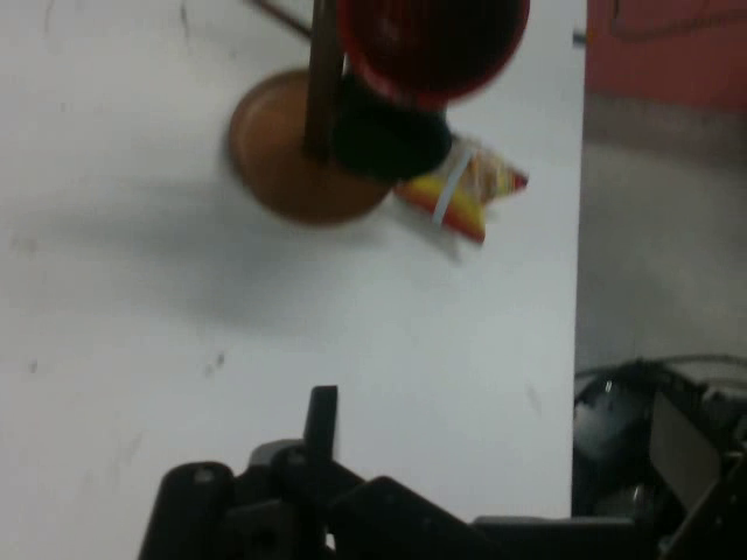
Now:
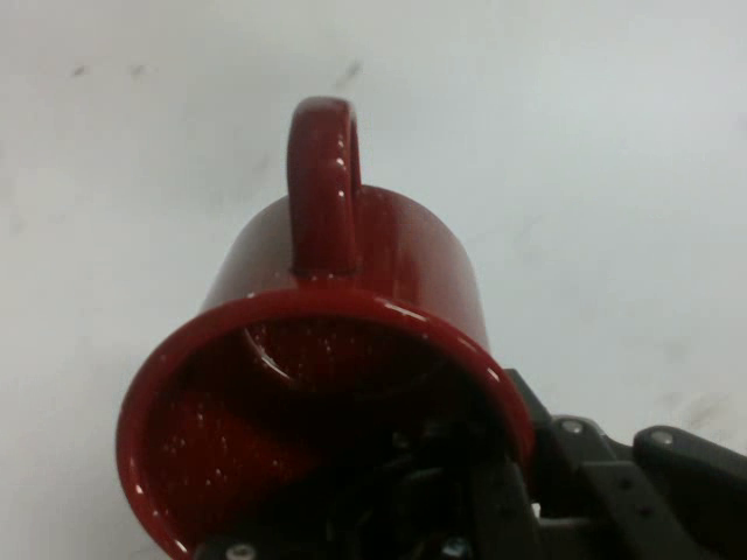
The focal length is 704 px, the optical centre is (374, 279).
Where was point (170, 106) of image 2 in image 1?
[59, 391]
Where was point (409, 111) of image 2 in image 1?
[267, 387]
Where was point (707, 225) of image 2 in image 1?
[515, 475]
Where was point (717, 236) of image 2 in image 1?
[524, 483]
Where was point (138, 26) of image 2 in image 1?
[37, 325]
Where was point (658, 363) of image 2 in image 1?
out of view
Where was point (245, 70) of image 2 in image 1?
[128, 358]
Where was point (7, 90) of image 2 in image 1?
out of view
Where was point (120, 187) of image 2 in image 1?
[5, 464]
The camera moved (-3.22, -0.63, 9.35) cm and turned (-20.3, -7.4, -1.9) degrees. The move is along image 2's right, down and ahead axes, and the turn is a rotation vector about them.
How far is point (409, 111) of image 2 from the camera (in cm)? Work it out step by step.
Same point in image 1: (267, 387)
Lens distortion: small
With the camera's turn undone = (267, 387) rotated by (20.3, 7.4, 1.9) degrees = (360, 133)
Disparity in x = 360 - 409 = -49 px
Pixels from centre = 360 - 374 = -14 px
Depth = (focal length * move right - pixels from centre * move ahead) / disparity = (704 * (-3.22) - (-14) * 9.35) / (-49) = (-2266.88 - (-130.9)) / (-49) = -2135.98 / (-49) = 43.6 cm
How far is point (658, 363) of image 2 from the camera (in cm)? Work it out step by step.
Same point in image 1: out of view, so can't triangulate
Depth by eye ≈ 43.4 cm
